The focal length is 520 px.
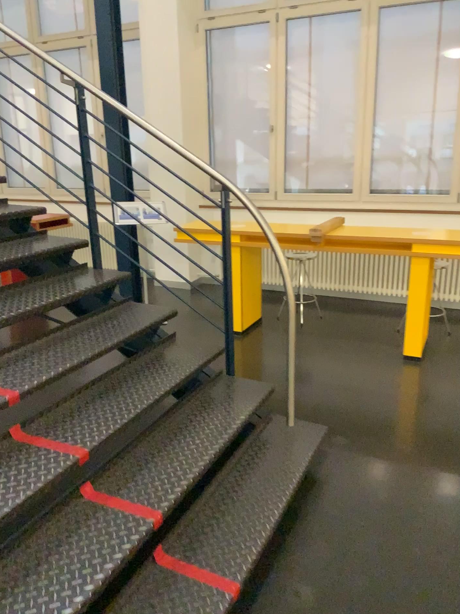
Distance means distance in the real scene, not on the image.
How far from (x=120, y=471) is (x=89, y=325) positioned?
2.65ft

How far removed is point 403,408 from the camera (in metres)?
3.07

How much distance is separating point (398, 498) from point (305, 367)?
1456 mm

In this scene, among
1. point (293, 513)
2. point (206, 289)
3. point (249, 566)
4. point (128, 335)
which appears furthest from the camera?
point (206, 289)

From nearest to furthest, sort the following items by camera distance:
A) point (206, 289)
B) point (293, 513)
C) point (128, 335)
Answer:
point (293, 513) → point (128, 335) → point (206, 289)

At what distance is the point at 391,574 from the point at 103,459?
3.99ft

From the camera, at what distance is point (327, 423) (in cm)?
294

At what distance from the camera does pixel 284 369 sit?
3.60 meters

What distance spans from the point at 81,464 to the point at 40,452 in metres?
0.34

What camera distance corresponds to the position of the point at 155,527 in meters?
1.72

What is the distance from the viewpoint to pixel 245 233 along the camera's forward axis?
4.22 meters

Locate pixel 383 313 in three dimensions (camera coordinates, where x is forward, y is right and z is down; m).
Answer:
(4.77, 1.41, 0.06)

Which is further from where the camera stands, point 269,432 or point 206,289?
point 206,289

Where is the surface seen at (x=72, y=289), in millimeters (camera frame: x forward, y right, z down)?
(2633, -802, -90)

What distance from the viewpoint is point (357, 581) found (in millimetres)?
1885

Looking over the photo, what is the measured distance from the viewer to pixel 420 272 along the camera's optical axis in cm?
356

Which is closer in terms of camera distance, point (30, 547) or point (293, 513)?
point (30, 547)

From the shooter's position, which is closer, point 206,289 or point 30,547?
point 30,547

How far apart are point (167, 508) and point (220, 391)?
79cm

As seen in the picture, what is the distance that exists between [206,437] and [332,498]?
641mm

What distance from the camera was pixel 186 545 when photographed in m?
1.85

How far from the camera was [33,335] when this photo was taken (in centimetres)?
236

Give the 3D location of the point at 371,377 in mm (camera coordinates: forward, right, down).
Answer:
(3526, 961, 475)
